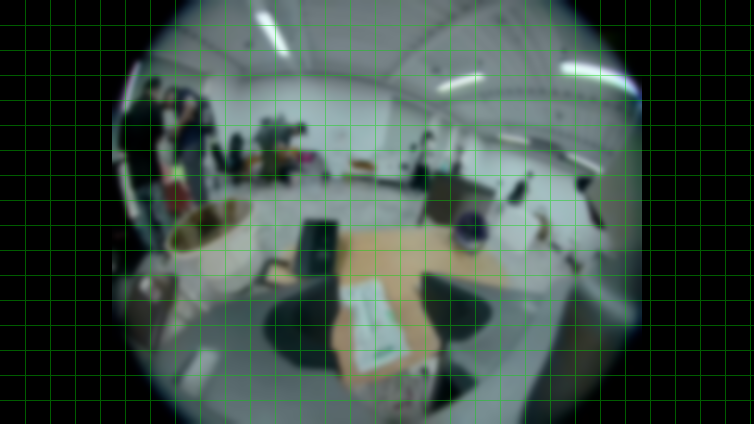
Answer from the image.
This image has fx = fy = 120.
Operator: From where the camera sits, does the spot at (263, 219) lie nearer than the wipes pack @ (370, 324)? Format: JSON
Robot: {"answer": false}
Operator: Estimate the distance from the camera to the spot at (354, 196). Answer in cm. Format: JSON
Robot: {"answer_cm": 213}
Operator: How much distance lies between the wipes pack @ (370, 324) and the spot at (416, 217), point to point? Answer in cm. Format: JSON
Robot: {"answer_cm": 175}
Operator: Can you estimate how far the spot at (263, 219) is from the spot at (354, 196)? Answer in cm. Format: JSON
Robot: {"answer_cm": 139}
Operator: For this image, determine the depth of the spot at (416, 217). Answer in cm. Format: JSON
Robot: {"answer_cm": 183}
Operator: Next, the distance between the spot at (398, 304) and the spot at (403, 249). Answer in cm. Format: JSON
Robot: {"answer_cm": 23}
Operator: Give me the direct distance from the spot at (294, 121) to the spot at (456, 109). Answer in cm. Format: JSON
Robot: {"answer_cm": 451}
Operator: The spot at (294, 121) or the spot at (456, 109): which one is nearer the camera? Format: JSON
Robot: {"answer": "spot at (294, 121)"}
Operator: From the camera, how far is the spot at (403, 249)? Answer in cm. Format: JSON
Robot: {"answer_cm": 49}
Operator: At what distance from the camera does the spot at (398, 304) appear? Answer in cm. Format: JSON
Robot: {"answer_cm": 29}
